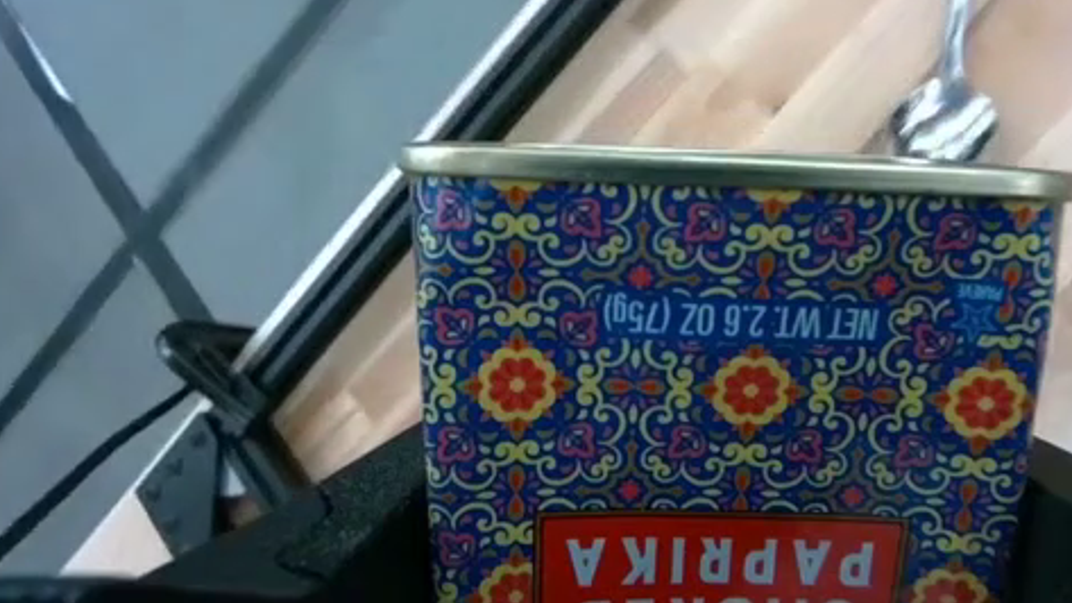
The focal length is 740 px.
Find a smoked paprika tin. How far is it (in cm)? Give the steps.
Pixel: (733, 332)
Opposite edges: (426, 416), (1030, 430)
Apparent size = √((1030 - 426)² + (430 - 416)²) = 604 px
Real size ≈ 5.9 cm
Depth = focal length × real size / apparent size = 740 × 5.9 / 604 = 7.2 cm
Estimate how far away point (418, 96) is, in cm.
150.6
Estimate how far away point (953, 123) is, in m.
0.28
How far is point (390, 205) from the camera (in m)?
0.37
